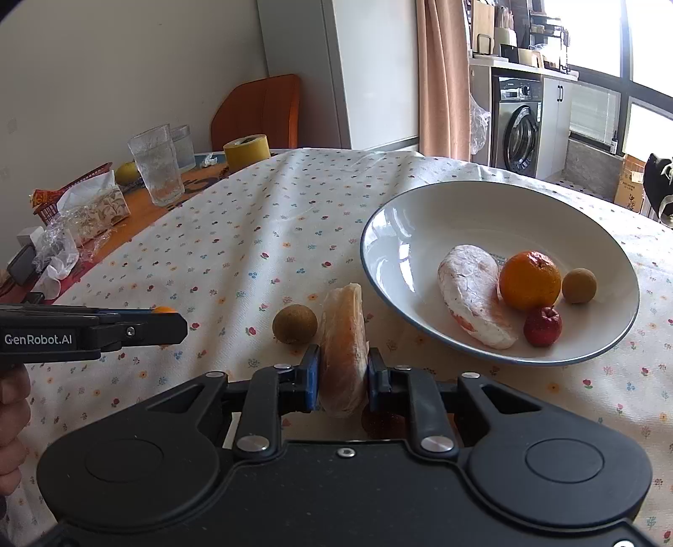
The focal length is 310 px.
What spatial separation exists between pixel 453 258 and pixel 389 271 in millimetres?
44

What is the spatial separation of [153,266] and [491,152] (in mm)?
1581

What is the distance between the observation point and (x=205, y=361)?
0.189m

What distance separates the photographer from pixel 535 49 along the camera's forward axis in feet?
5.537

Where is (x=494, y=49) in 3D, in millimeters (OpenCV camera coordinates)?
(896, -1373, 1357)

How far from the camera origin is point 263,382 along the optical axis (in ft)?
0.278

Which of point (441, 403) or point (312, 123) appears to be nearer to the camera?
point (441, 403)

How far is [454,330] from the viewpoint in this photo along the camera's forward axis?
0.583 ft

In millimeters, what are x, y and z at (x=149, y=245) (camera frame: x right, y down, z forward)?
(-240, -39, 329)

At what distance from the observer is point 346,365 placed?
0.382 ft

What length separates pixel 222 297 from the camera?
23.9 centimetres

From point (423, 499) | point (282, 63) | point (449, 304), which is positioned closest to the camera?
point (423, 499)

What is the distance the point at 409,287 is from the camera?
21.0cm

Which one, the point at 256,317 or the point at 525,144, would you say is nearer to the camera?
the point at 256,317

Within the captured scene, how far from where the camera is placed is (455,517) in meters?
0.036

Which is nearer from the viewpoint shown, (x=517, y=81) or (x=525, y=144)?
(x=517, y=81)

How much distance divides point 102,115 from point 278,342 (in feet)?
4.202

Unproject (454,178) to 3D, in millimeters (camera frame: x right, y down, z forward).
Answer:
(142, -130, 380)

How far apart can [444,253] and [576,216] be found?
130 mm

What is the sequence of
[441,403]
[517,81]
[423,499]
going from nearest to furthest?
[423,499] < [441,403] < [517,81]

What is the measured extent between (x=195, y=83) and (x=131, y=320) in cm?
129.7

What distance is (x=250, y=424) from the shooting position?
0.063 metres

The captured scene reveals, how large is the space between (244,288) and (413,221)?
14.7cm
